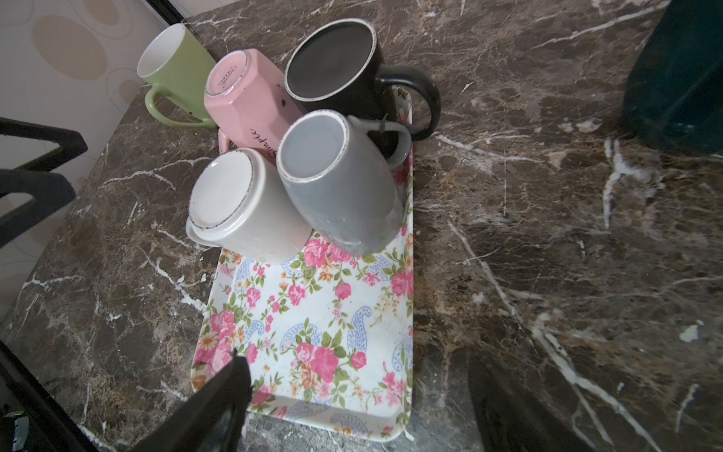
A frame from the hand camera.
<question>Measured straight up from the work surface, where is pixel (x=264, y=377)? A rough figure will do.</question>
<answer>0cm.</answer>
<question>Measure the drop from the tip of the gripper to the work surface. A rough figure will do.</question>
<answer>12cm.</answer>
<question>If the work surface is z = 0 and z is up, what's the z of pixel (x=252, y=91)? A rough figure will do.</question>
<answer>11cm.</answer>
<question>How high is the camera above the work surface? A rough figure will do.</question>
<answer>22cm.</answer>
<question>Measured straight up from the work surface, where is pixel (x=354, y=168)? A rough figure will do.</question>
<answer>9cm.</answer>
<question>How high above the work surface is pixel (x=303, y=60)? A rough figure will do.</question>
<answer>10cm.</answer>
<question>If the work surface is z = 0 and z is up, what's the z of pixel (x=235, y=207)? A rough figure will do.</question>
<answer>9cm.</answer>
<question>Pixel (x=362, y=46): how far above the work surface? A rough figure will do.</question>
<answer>10cm.</answer>
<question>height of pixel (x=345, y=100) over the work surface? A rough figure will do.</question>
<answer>9cm.</answer>
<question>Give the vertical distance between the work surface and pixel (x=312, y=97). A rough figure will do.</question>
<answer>10cm.</answer>
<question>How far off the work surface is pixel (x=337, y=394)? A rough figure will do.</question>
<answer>0cm.</answer>
